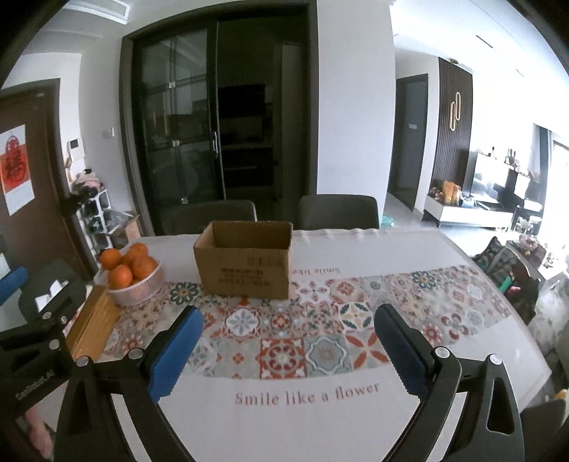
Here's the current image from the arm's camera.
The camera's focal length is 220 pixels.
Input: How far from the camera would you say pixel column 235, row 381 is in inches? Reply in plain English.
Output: Looks like 14 inches.
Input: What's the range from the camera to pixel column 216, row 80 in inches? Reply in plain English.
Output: Somewhere near 49 inches.
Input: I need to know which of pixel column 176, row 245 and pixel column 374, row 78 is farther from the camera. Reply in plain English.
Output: Pixel column 374, row 78, I'd say.
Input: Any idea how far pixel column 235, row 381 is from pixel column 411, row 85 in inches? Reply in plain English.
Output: About 155 inches apart.
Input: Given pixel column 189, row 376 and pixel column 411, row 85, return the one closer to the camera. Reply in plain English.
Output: Pixel column 189, row 376 is closer.
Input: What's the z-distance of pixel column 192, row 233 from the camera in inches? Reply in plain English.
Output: Roughly 34 inches.
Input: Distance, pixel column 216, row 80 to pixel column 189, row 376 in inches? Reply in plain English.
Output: roughly 71 inches
